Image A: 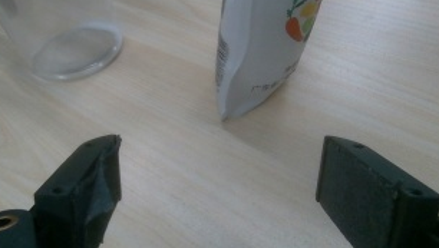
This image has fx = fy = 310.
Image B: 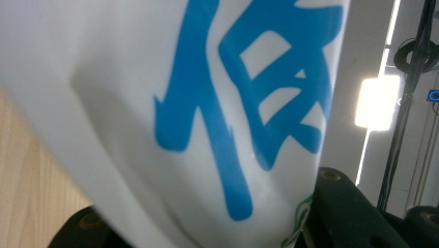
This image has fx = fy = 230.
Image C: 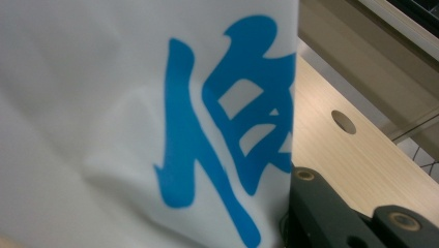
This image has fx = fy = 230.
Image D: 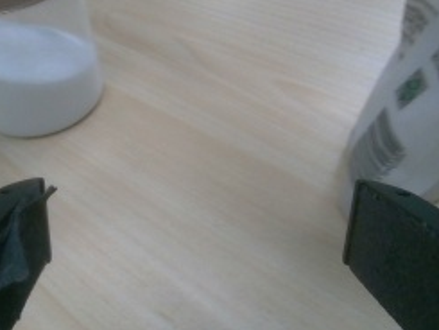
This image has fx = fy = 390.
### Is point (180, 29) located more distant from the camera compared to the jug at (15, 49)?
yes

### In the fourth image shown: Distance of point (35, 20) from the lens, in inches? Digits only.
6.7

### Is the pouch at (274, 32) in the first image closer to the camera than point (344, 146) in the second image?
yes

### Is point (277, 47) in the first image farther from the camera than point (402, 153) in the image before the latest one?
no

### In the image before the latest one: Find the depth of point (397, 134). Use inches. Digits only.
51.0

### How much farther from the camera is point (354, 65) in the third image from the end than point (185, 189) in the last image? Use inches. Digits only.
66.8

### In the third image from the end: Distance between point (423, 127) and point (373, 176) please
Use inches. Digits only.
22.8

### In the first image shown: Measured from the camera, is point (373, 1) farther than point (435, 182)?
yes

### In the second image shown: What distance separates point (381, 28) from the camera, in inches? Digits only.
70.7

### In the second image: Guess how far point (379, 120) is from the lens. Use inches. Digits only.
66.0

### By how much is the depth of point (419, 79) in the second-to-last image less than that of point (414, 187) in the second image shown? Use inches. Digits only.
36.4

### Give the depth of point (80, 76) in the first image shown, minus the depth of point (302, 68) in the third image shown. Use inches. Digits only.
-8.0

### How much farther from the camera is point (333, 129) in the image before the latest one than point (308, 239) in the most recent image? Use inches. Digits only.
6.3

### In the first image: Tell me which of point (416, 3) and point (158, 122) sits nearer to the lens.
point (158, 122)

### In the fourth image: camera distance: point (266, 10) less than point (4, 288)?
no

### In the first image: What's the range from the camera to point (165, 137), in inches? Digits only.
7.6

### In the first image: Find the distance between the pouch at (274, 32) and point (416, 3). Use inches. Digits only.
7.5

